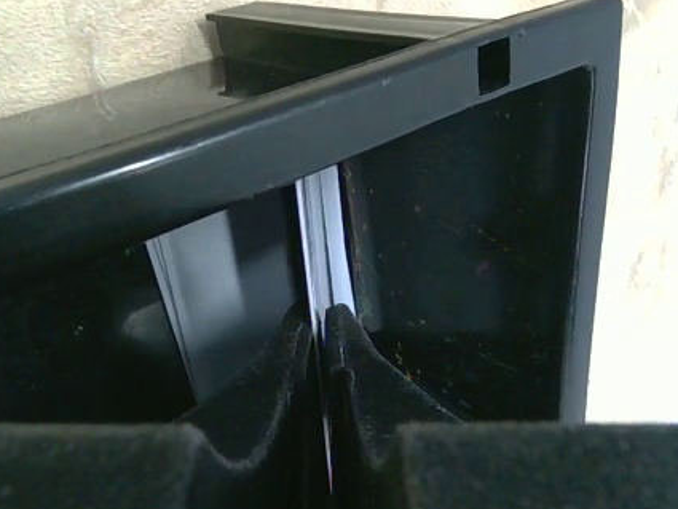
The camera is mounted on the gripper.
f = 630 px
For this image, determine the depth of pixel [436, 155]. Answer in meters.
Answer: The camera is 0.146 meters from pixel [436, 155].
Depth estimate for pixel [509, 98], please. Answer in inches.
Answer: The depth is 4.8 inches.
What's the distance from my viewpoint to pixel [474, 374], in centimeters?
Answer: It's about 16.6 centimeters away.
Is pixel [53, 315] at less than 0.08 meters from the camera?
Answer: no
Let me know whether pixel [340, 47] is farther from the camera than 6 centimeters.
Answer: yes
